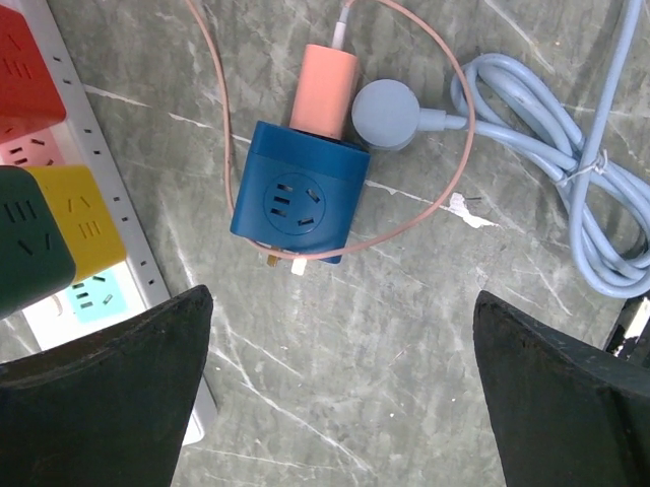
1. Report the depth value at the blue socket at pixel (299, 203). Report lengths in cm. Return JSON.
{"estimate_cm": 22}
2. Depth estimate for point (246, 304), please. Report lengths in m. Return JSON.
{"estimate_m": 0.30}
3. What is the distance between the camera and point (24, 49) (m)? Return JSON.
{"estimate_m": 0.24}
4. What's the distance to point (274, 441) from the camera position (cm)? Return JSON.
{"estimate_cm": 32}
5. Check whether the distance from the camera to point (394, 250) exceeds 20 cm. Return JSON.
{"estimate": true}
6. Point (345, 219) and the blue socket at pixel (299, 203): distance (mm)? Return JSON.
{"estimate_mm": 25}
